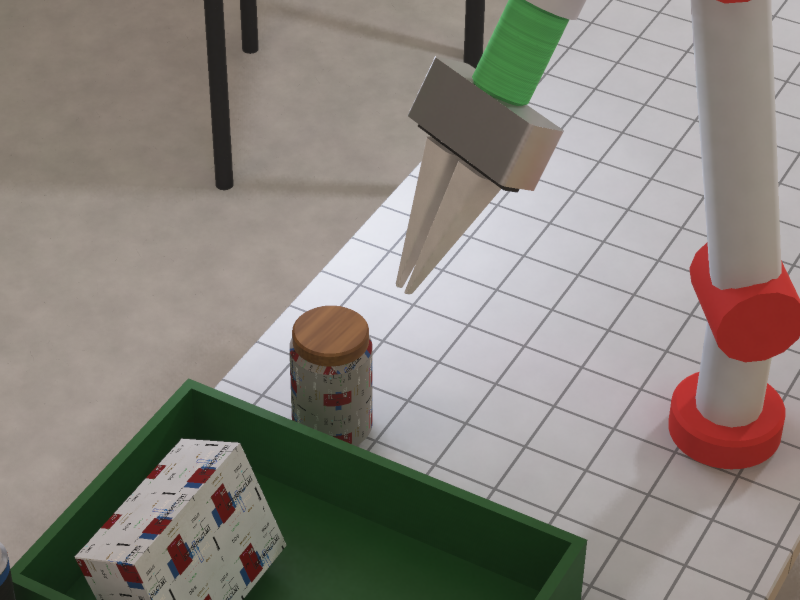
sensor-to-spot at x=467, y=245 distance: 197 cm.
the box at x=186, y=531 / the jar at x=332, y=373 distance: 22 cm.
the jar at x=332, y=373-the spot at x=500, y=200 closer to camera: The jar at x=332, y=373.
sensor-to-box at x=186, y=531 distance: 153 cm.
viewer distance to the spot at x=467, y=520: 162 cm.
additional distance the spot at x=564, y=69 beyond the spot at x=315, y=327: 51 cm.
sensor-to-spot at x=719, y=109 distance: 151 cm.
